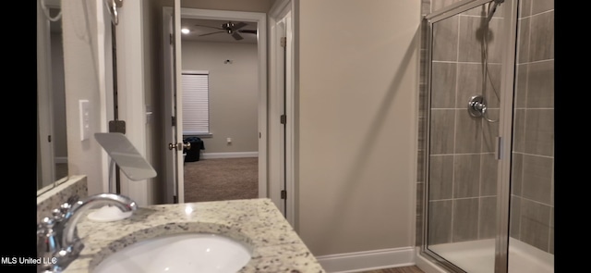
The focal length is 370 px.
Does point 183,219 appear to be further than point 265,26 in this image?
No

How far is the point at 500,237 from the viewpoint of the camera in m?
2.22

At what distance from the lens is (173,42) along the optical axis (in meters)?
2.79

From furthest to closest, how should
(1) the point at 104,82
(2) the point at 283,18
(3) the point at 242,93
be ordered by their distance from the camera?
(3) the point at 242,93, (2) the point at 283,18, (1) the point at 104,82

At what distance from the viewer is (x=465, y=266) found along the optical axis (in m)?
2.49

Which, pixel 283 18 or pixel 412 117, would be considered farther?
pixel 283 18

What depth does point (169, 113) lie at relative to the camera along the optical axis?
303 cm

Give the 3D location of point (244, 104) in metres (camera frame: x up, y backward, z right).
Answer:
(0.70, -8.00, -1.11)

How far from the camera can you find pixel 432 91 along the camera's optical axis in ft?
8.91

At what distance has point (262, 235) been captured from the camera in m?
0.99

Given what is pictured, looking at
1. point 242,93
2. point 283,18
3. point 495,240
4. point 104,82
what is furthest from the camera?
point 242,93

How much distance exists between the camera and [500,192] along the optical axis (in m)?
2.21

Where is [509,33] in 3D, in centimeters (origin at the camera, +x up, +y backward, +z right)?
(58, -211, 122)

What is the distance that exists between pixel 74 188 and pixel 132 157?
0.18 meters

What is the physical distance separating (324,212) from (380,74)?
107 centimetres

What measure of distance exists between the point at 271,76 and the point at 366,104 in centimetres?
113

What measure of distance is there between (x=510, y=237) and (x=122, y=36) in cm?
247

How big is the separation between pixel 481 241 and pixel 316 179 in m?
1.20

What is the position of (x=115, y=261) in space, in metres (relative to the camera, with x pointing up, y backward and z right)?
(-0.32, -0.95, -0.46)

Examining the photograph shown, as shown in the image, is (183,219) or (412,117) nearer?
(183,219)

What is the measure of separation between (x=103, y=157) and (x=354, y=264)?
6.39 ft

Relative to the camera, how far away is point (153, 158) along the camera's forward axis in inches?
109

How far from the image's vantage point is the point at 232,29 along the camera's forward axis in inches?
222
